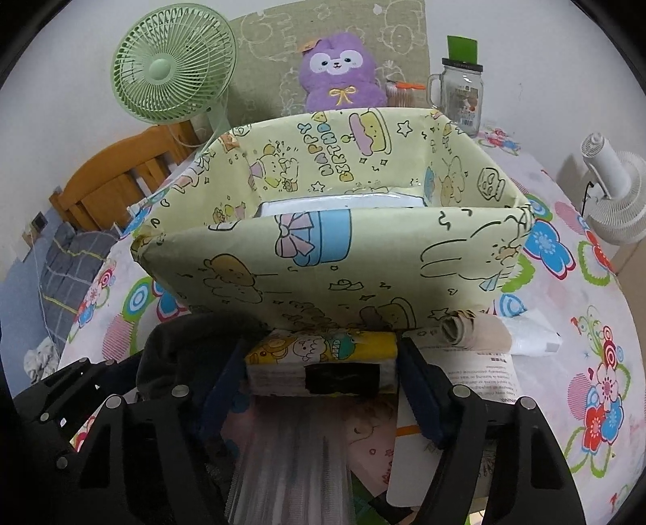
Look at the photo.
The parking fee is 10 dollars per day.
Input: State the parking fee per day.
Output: 10 dollars
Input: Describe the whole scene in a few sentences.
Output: A table covered with a colourful floral cloth holds an open yellow cartoon-patterned box, with a purple plush toy, a green fan and a glass jar with a handle behind it. In front of the box are a yellow cartoon-printed pack, some dark fabric, papers and the black parts of a gripper. A wooden headboard and plaid fabric are on the left, and a white fan is on the right.
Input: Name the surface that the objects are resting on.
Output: A table with a floral tablecloth
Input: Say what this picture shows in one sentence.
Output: A cluttered table by a wall holds a yellow cartoon-patterned box, a purple plush toy, a green fan and other household items, with black gripper parts in the foreground.
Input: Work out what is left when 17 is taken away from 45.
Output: Taking 17 away from 45 leaves 28.
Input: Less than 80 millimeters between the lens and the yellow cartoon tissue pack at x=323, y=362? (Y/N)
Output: N
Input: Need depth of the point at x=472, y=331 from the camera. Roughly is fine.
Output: 106 millimeters
